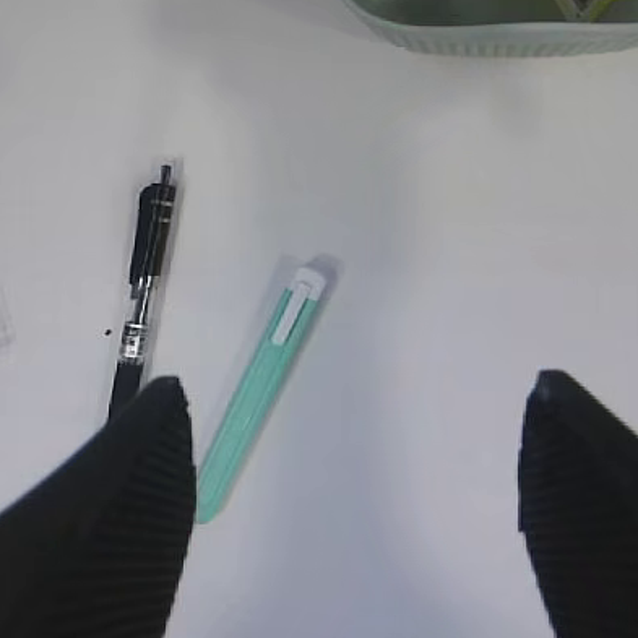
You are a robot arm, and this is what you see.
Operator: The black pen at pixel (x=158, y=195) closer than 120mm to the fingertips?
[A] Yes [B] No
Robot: [B]
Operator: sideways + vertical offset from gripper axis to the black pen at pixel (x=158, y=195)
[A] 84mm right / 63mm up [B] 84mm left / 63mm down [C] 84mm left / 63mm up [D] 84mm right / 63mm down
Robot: [B]
